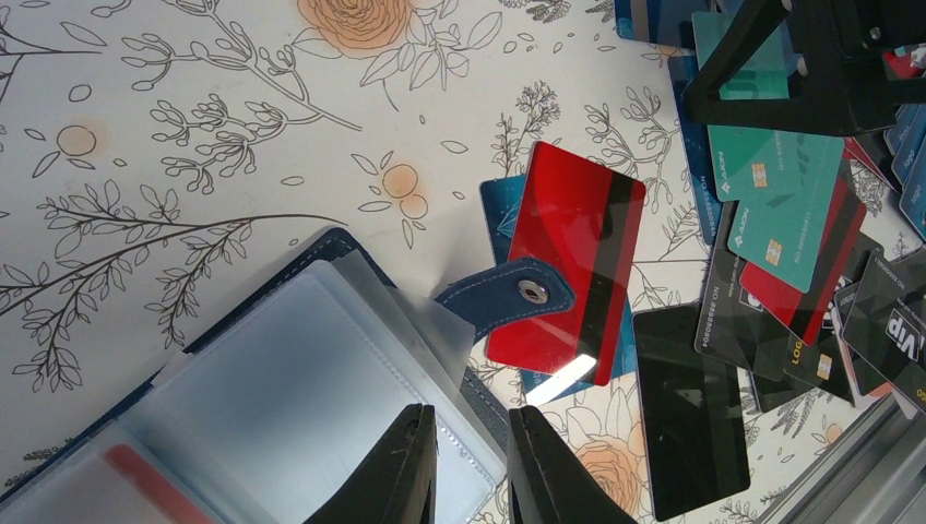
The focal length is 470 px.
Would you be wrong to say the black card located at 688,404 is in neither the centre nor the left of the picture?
no
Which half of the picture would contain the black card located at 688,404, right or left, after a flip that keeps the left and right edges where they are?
right
